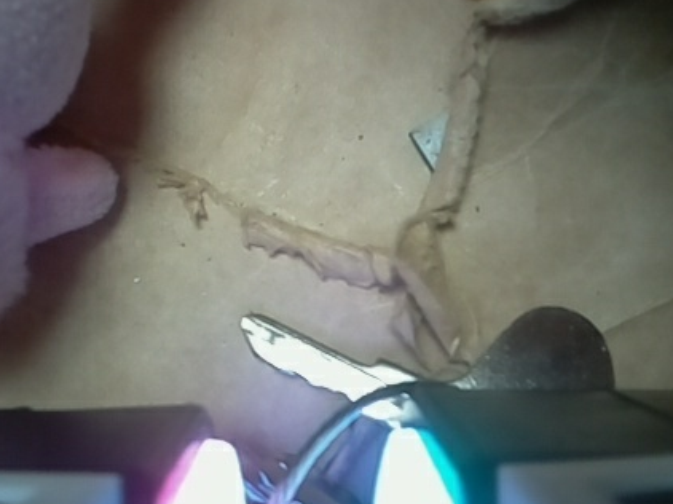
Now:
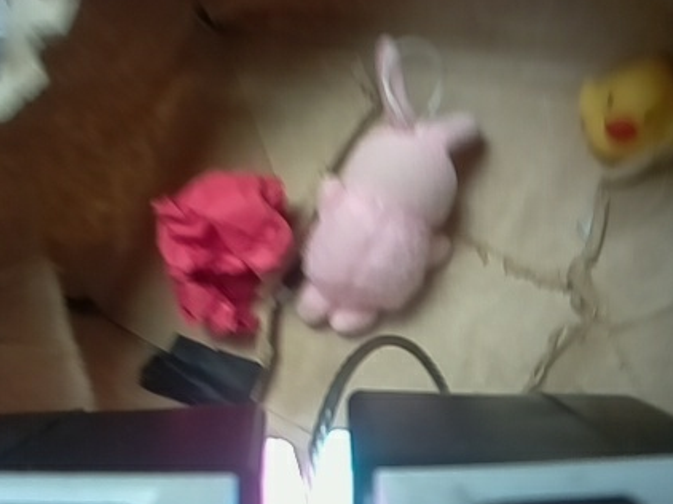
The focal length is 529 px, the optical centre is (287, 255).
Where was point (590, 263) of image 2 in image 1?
[442, 225]
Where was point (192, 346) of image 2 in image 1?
out of view
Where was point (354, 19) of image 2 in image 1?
out of view
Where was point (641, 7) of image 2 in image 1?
out of view
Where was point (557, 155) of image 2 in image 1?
out of view
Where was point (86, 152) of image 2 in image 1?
out of view
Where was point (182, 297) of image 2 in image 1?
out of view
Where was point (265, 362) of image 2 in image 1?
out of view
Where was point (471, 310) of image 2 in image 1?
[167, 340]
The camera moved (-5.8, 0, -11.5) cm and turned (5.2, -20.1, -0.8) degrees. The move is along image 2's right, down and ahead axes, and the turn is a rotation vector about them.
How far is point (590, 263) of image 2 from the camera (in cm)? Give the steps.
Same point in image 1: (442, 225)
Lens distortion: too large to triangulate
Estimated depth: about 17.8 cm
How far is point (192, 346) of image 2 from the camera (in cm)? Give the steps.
Same point in image 1: out of view, so can't triangulate
Estimated depth: about 22.9 cm
